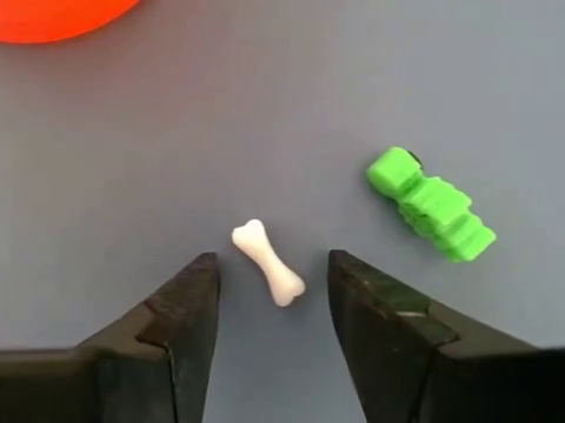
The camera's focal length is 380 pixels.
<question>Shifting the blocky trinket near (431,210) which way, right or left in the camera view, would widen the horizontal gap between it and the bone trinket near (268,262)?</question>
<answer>Right</answer>
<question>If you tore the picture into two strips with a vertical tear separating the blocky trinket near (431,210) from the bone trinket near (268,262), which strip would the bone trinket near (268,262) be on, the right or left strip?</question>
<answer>Left</answer>
